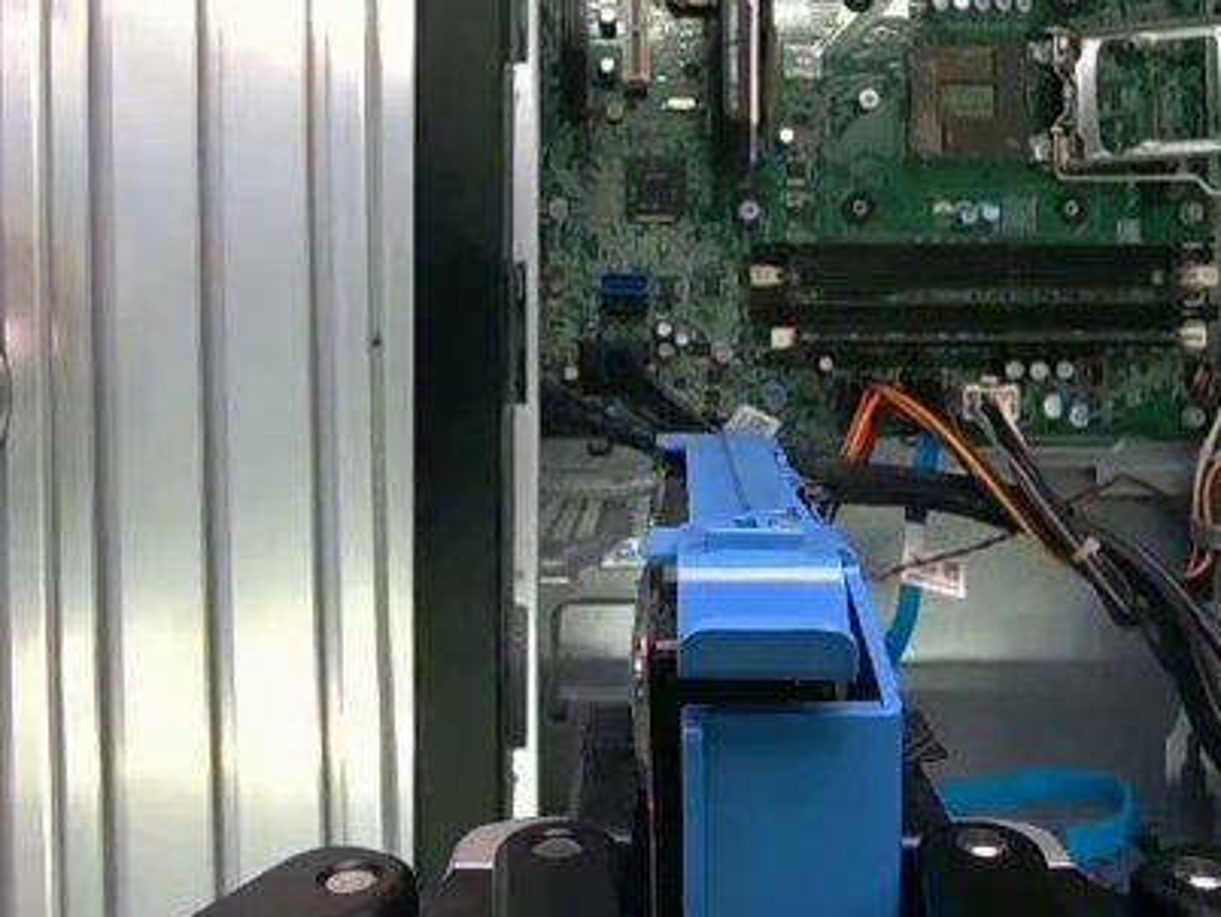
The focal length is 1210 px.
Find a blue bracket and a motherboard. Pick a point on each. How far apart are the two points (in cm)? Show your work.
Blue bracket: at (788, 775), depth ≈ 11.5 cm
Motherboard: at (882, 53), depth ≈ 42.2 cm
Offset in the image plane ≈ 14.7 cm
Depth offset = 42.2 - 11.5 = 30.7 cm
Straight-line distance = √(offset in the image plane² + depth offset²) = √(14.7² + 30.7²) = 34.0 cm
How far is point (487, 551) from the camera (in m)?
0.261
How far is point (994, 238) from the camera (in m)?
0.421
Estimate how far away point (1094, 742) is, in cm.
42.8
